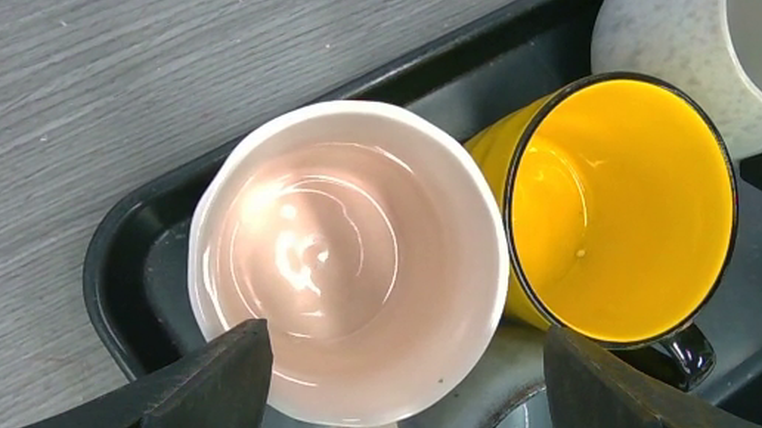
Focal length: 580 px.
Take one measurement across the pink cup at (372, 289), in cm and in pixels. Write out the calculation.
Actual span: about 8.8 cm
Edge pixels: (248, 135), (453, 389)
Span in pixels = sqrt((453 - 248)^2 + (389 - 135)^2) = 326 px
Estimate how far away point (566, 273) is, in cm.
26.3
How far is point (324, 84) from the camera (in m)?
0.237
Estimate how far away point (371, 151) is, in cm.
17.4
